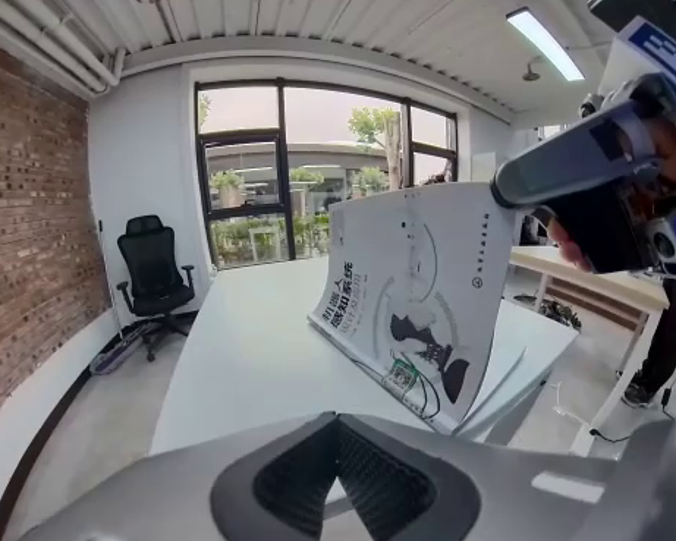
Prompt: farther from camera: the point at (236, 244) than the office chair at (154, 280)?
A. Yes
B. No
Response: A.

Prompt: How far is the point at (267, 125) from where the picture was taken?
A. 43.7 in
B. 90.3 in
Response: B.

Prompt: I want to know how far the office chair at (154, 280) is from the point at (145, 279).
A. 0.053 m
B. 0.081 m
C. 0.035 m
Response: B.

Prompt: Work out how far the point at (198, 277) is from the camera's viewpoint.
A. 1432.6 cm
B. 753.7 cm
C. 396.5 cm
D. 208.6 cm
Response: D.

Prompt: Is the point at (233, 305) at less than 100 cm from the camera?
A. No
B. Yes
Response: B.

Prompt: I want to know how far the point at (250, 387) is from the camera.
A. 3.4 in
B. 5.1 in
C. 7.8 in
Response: C.

